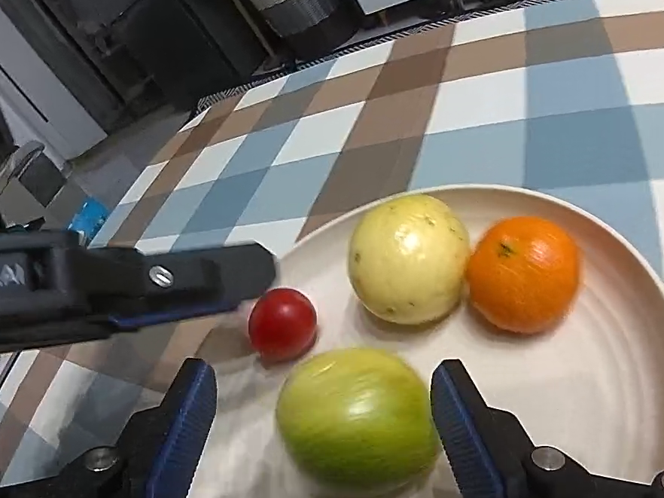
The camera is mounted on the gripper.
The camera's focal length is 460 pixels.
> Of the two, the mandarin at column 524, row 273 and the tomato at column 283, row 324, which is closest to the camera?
mandarin
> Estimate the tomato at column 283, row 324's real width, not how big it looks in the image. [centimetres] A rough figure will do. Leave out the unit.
3
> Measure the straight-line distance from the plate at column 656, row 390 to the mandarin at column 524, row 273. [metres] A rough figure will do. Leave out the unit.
0.06
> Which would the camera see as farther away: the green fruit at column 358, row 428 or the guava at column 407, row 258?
guava
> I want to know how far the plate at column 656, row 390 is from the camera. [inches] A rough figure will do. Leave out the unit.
5
